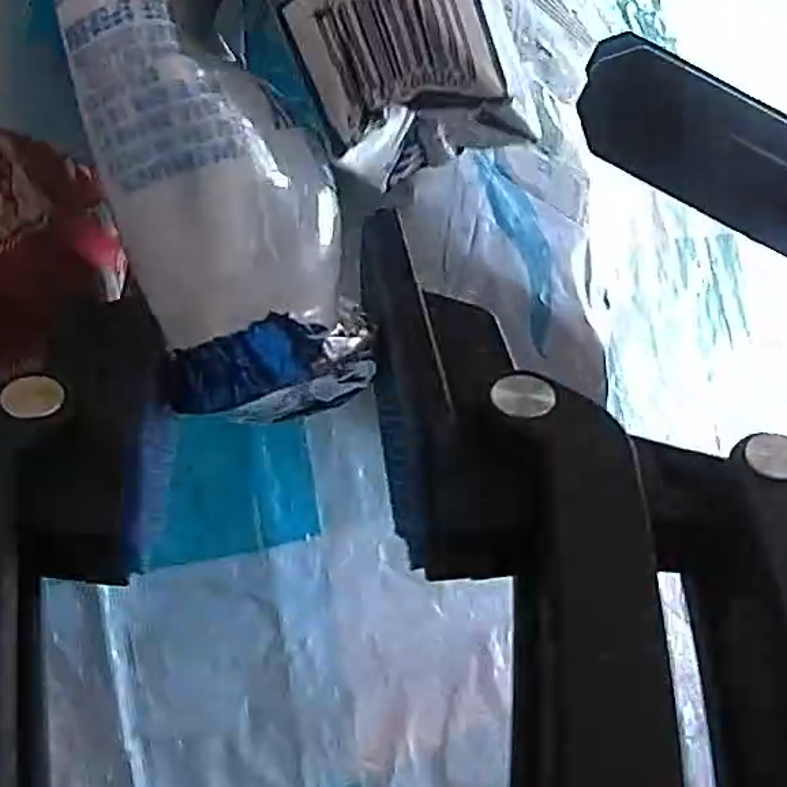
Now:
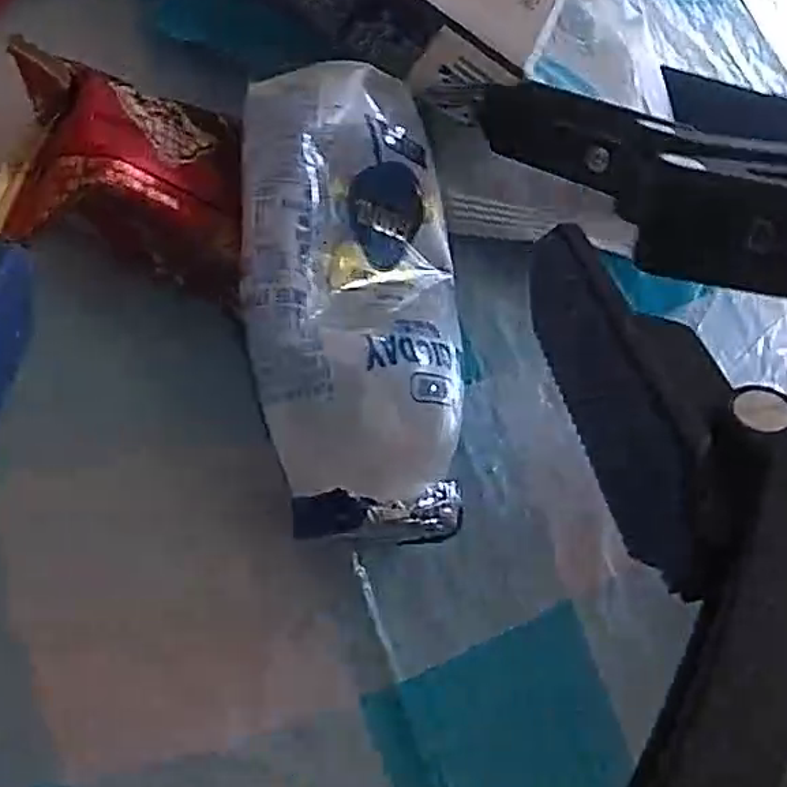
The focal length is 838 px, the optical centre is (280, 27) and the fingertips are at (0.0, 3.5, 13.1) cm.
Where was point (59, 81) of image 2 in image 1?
out of view
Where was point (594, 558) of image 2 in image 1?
[397, 741]
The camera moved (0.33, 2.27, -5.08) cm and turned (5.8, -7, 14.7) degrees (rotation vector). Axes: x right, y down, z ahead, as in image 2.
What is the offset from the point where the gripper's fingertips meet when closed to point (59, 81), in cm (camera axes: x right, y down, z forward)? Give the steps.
In image 1: out of view, so can't triangulate
Estimated depth ≈ 15.7 cm
Right of the camera = (x - centre x) × depth / focal length = (59 - 280) × 15.7 / 838 = -4.1 cm
Down from the camera = (y - centre y) × depth / focal length = (81 - 27) × 15.7 / 838 = 1.0 cm
Offset = (right, down, depth) - fingertips = (-4.1, 1.0, 15.7) - (0.0, 3.5, 13.1) = (-4.1, -2.5, 2.6) cm
Between the fingers? no
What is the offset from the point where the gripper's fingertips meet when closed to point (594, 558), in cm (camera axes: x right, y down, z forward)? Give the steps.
In image 1: (397, 741)
Lens distortion: too large to triangulate
Estimated depth ≈ 15.1 cm
Right of the camera ≈ 7.1 cm
Down from the camera ≈ 12.0 cm
Offset = (right, down, depth) - fingertips = (7.1, 12.0, 15.1) - (0.0, 3.5, 13.1) = (7.1, 8.5, 2.0) cm
Between the fingers? no
